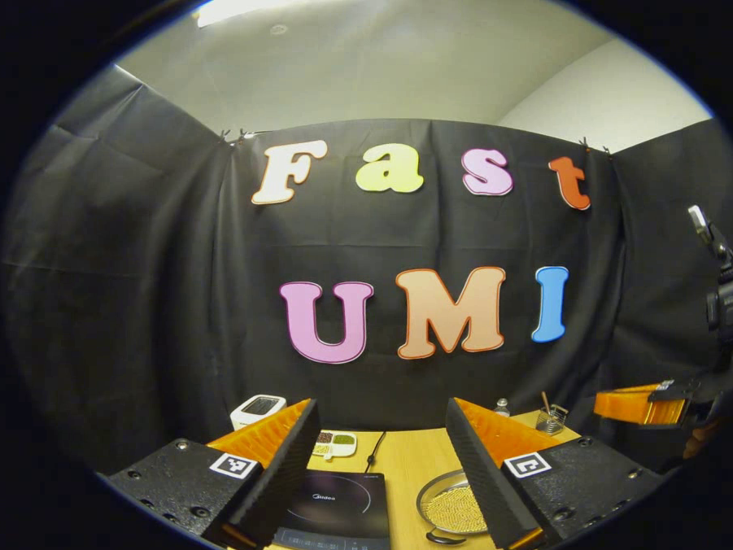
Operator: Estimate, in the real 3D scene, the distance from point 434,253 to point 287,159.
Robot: 65.8 centimeters
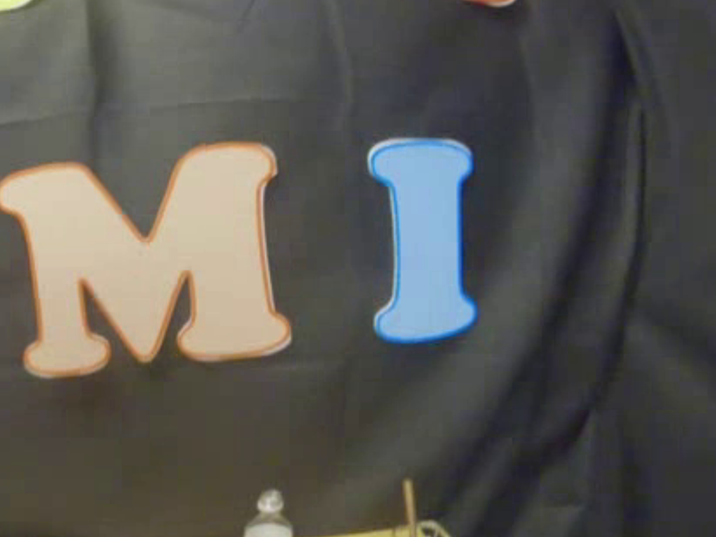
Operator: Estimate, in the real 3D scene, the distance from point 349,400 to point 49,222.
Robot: 49.4 centimeters
